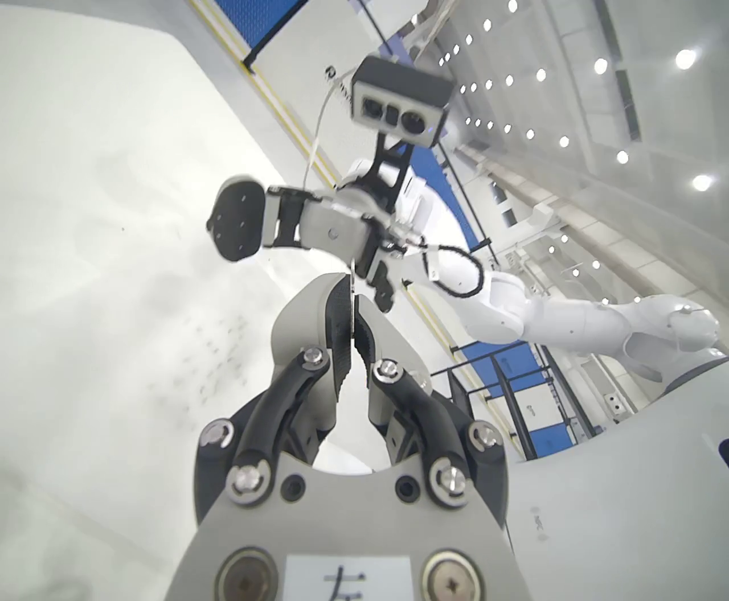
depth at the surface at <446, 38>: 584.3 centimetres
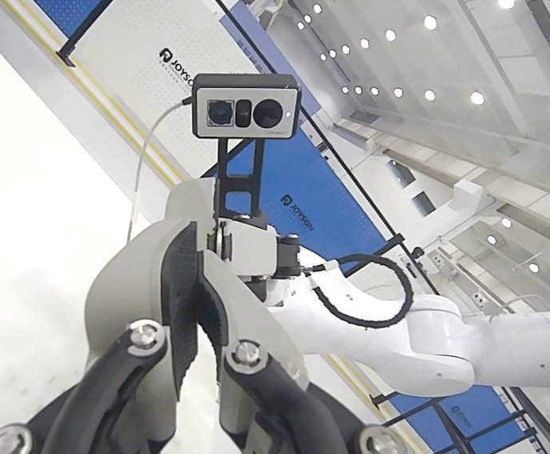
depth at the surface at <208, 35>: 286.8 centimetres
